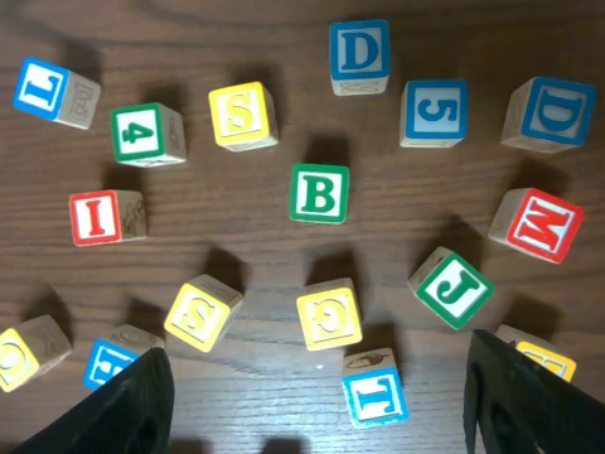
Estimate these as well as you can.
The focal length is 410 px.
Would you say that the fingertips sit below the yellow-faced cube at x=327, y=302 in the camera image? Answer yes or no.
Yes
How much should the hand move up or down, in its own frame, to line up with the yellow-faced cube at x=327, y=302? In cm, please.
Down: 5.6 cm
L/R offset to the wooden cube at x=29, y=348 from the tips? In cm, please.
Left: 16.6 cm
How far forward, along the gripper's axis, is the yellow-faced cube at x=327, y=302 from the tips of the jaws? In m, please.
About 0.109 m
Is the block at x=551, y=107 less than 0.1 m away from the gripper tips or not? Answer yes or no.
No
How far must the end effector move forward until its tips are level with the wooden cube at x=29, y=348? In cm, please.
About 11.5 cm
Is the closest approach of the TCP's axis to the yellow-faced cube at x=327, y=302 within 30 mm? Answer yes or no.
No
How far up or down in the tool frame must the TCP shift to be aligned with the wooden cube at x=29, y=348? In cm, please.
Down: 9.6 cm
